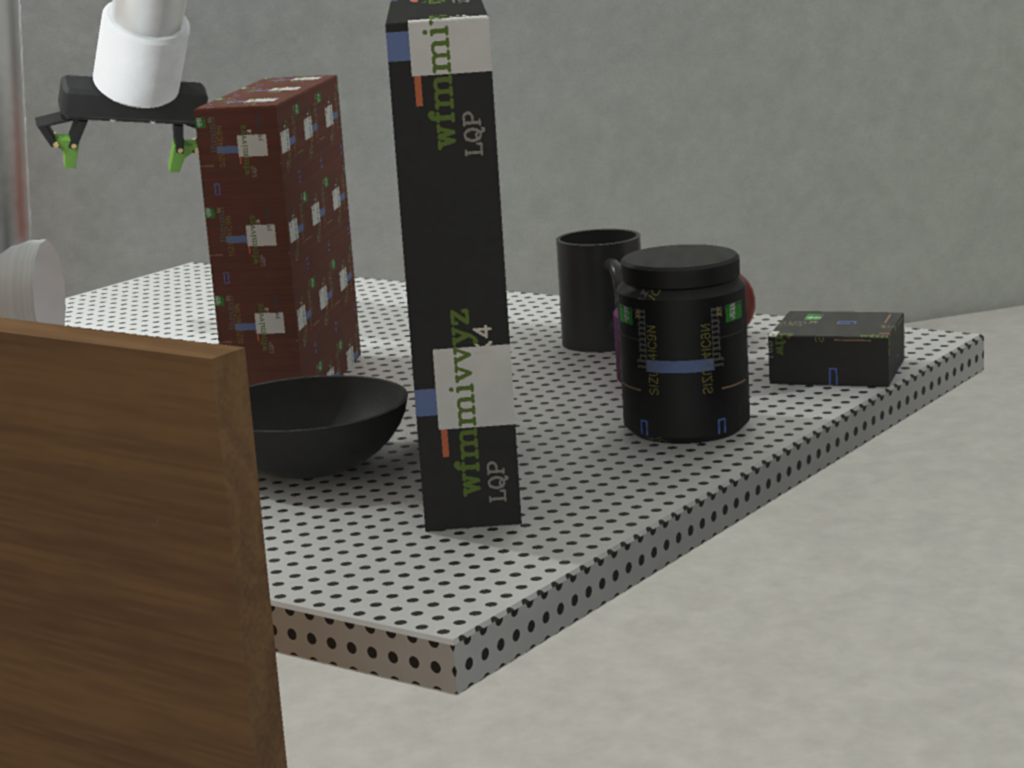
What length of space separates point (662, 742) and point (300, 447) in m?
1.840

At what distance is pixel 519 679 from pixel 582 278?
1792 mm

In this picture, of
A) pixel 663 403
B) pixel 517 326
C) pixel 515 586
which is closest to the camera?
pixel 515 586

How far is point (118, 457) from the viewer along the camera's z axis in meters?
0.856

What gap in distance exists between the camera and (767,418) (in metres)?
1.321

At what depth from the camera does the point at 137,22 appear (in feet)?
5.258

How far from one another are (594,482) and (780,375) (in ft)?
0.788

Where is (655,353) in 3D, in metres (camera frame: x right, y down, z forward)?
(0.091, -0.019, 1.261)

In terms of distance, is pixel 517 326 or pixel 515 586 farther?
pixel 517 326

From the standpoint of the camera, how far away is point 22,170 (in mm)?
1341

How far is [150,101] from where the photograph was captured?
1.646m

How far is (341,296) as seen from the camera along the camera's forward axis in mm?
1501

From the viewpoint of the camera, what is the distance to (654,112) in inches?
194.85

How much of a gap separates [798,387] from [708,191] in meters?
3.703

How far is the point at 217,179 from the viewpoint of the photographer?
1.357 metres

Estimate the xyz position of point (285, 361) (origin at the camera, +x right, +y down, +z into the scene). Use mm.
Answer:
(-158, -16, 1385)
